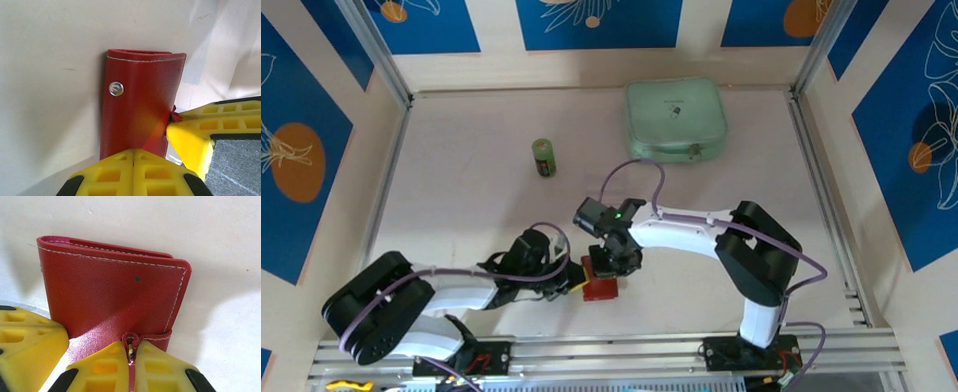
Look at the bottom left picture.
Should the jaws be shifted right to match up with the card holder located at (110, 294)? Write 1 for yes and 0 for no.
0
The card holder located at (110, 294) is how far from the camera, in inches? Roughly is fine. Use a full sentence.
The estimated depth of the card holder located at (110, 294) from the camera is 3 inches.
